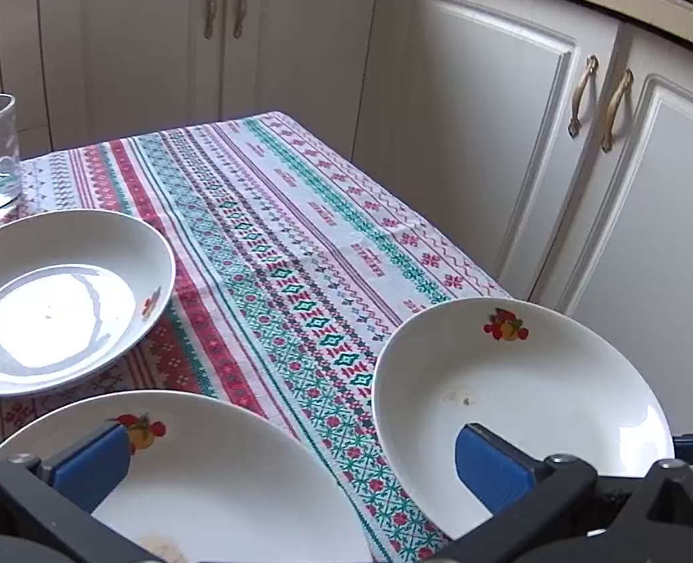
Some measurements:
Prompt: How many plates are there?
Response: three

Prompt: What's the length of the vector from the tablecloth at (300, 234) to the point at (165, 173), in centimetres? Roughly is fine.
Response: 17 cm

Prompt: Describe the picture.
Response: White dishes with fruit designs sit on a patterned cloth near pale cabinets, with dark gripper fingers with blue pads in front.

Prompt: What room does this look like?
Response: a kitchen

